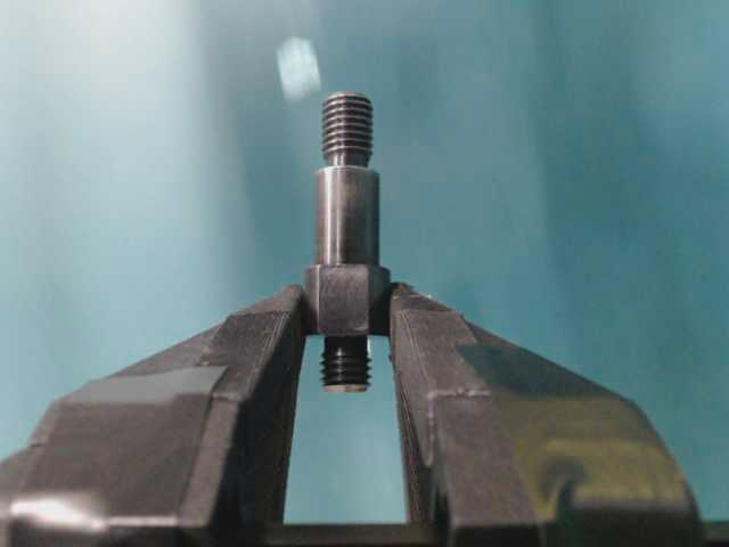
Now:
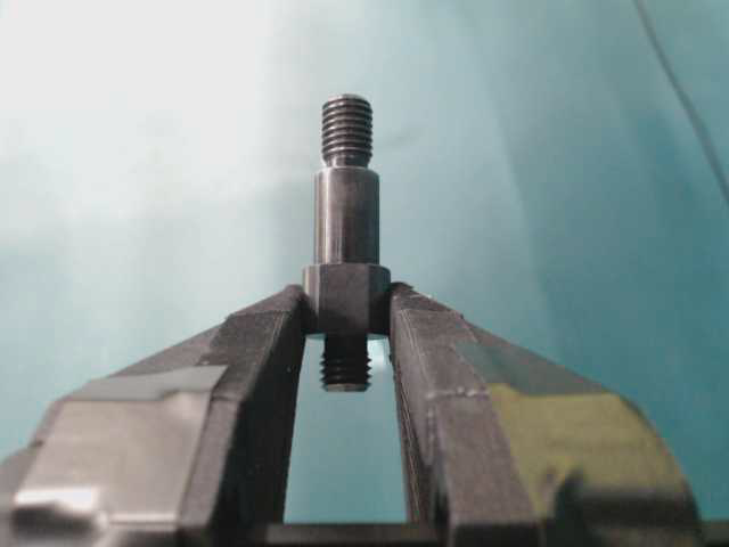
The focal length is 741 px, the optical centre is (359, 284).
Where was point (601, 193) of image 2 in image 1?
out of view
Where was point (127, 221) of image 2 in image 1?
out of view
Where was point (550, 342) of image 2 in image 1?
[525, 65]
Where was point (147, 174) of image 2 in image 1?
out of view
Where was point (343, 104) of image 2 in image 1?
moved
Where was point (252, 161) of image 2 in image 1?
out of view
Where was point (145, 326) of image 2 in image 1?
[42, 62]
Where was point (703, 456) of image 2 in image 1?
[686, 194]
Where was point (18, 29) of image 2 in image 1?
out of view
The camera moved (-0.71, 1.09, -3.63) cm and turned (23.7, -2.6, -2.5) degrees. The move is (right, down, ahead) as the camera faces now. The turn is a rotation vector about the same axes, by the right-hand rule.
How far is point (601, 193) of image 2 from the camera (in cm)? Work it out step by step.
Same point in image 1: out of view, so can't triangulate
Depth: about 30.4 cm
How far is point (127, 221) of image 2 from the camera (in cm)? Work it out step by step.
Same point in image 1: out of view, so can't triangulate
Depth: about 32.4 cm
